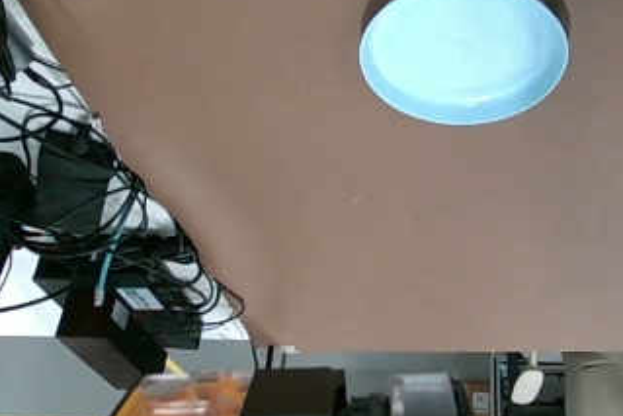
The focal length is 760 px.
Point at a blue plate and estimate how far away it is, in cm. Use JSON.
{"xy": [465, 51], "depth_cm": 70.4}
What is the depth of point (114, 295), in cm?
112.6
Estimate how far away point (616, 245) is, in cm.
97.9
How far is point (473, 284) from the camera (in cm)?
110.6
